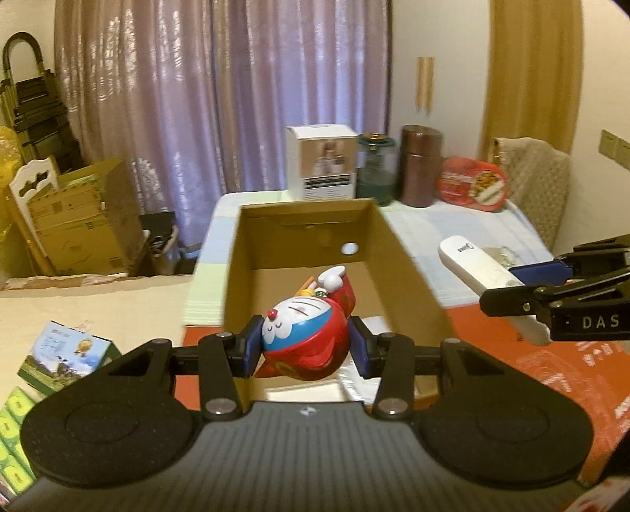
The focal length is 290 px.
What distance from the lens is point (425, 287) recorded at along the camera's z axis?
29.6 cm

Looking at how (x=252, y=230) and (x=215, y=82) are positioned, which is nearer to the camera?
(x=252, y=230)

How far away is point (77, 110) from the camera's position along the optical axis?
1.177 meters

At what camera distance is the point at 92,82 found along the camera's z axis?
110.1 cm

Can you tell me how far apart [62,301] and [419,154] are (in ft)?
4.086

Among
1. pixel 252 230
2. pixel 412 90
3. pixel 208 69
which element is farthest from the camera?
pixel 208 69

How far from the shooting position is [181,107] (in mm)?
1302

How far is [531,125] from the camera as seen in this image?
691 mm

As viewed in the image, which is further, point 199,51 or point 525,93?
point 199,51

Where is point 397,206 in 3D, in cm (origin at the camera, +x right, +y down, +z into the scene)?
(22.4, -10.7, 70.4)

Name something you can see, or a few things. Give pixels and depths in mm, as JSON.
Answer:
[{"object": "open box", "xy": [378, 231], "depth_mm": 439}, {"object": "red tin", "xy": [473, 184], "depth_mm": 679}, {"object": "brown canister", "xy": [420, 171], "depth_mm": 660}, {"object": "white carton", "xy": [321, 161], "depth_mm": 604}, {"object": "green jar", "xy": [375, 169], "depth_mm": 651}]

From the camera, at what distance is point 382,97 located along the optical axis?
136.2 cm

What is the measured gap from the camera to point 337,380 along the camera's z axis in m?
0.328

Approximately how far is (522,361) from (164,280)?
0.983m

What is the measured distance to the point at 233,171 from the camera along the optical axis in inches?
58.26

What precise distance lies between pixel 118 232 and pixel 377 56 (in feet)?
4.752

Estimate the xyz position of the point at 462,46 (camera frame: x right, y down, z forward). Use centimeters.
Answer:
(49.8, -65.7, 68.2)

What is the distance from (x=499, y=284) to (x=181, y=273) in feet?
5.490
